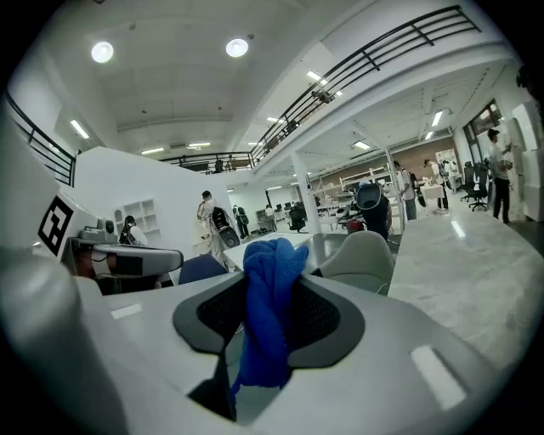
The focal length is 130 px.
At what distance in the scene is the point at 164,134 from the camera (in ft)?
14.910

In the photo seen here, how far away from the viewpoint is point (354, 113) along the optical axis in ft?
5.690

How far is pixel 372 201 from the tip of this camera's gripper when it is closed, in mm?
1823

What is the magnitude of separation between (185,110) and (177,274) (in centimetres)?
593.0

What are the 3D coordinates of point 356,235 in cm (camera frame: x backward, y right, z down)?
(-68.9, 50.6, 12.5)

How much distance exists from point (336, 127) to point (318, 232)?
8.335 feet

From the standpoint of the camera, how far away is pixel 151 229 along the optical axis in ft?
6.608

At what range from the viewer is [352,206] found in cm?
255.8

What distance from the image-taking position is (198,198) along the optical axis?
277.6cm

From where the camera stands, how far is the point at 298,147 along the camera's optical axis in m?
3.033

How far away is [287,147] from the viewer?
10.914ft

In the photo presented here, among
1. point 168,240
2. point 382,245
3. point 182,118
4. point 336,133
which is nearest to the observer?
point 382,245

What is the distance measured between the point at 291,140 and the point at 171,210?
10.786ft

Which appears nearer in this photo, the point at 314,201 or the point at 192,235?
the point at 192,235

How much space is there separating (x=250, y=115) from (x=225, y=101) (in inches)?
48.49

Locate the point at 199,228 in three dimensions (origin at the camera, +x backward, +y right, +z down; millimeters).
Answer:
(-2656, -1611, 296)

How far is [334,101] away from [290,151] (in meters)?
1.677

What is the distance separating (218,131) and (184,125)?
1.854m

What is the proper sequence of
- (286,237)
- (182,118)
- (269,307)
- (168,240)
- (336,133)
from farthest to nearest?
(182,118) → (336,133) → (168,240) → (286,237) → (269,307)

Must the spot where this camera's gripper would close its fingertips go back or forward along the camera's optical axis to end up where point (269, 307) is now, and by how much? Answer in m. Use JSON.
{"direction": "back", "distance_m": 0.025}

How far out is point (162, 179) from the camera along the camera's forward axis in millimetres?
2264

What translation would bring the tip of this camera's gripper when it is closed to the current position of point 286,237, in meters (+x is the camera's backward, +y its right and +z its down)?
(-1.105, 0.141, 0.162)

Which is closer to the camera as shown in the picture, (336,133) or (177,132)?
(336,133)

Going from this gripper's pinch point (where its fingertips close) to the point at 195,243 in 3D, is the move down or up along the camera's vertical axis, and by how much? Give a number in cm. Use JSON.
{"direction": "down", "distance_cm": 57.2}

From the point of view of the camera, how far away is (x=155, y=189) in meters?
2.159

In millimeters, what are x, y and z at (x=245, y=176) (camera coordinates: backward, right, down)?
(-5305, -1127, -1637)

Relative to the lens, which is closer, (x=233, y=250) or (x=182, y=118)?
(x=233, y=250)
